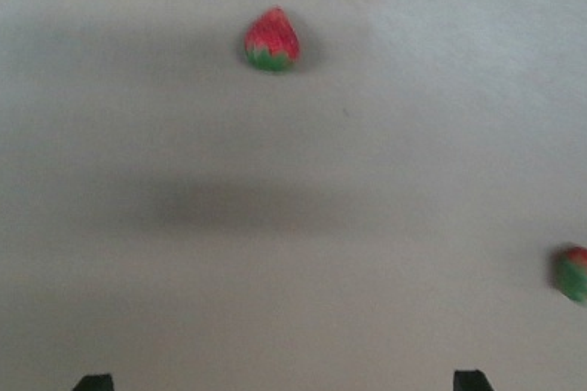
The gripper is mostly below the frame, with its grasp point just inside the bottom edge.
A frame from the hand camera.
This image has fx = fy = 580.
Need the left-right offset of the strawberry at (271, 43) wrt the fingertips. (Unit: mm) Something like 16 mm left.
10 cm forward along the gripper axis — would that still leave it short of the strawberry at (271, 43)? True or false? True
